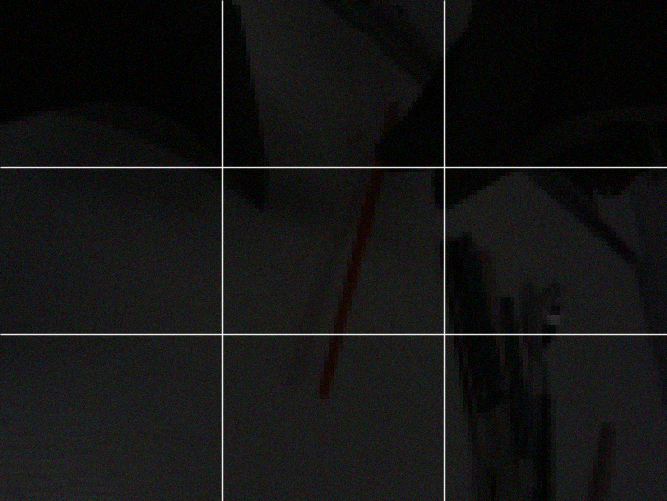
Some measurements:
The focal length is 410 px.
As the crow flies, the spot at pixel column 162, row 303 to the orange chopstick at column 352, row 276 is 9.6 centimeters.
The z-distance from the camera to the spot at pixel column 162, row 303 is 15.6 centimeters.
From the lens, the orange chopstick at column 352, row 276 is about 21.5 centimeters away.
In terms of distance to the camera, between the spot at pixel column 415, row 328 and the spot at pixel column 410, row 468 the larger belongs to the spot at pixel column 415, row 328.
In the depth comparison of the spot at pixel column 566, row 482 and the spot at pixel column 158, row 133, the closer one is the spot at pixel column 158, row 133.
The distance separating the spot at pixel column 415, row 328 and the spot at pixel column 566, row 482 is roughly 20.4 centimeters.
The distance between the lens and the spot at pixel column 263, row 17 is 23.2 centimeters.
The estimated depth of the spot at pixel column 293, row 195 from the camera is 21.3 centimeters.
